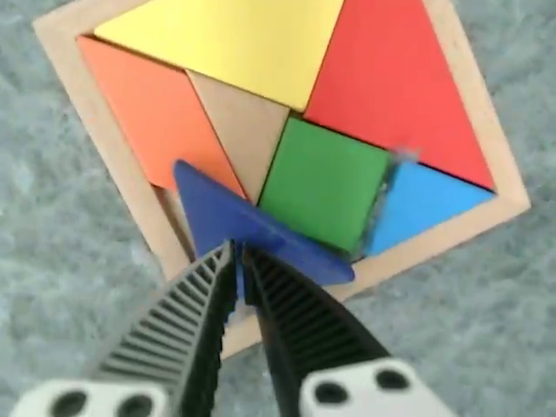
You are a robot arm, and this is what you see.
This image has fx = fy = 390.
i need the depth for the dark blue triangle at column 230, row 221
Answer:
12.2 centimetres.
In the real world, how wide is the green square?
Answer:
3.5 centimetres.
how far away is the light blue triangle at column 430, row 200 from the red triangle at column 391, row 95
Answer:
3.6 centimetres.
depth of the green square
Answer:
12.6 centimetres.
